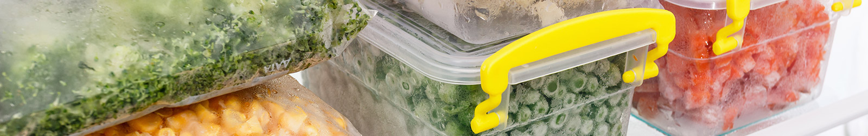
[request] Tell me the distance from the viewpoint to the plastic lid at (471, 59).
(A) 17.4 inches
(B) 27.9 inches
[reply] A
[request] What distance is point (285, 29) from the camera at?
(A) 27.5 inches
(B) 16.3 inches
[reply] B
[request] Work out whether point (196, 50) or point (750, 74) is the more distant one.
(A) point (196, 50)
(B) point (750, 74)
[reply] B
[request] what is distance of point (153, 81) to the camera
(A) 15.3 inches
(B) 8.3 inches
[reply] A
